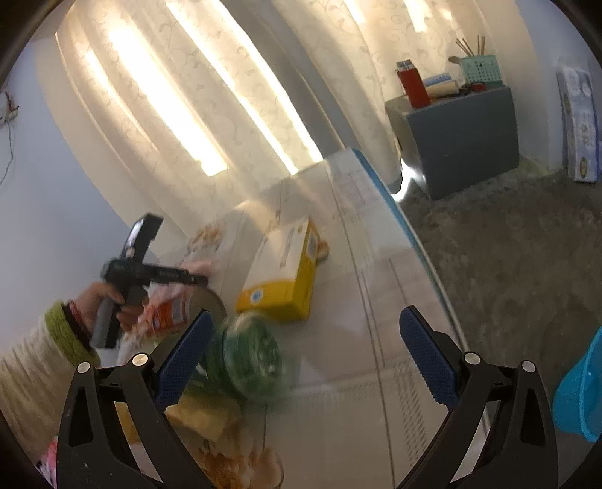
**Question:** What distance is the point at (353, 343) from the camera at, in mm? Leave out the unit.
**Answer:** 159

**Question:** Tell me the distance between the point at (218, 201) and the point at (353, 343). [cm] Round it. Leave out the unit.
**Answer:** 113

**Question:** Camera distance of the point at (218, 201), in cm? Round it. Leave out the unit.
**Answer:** 113

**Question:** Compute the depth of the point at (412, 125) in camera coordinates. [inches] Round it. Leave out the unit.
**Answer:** 26

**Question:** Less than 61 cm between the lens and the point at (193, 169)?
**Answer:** no

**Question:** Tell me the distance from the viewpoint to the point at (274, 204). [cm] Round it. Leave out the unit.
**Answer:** 42

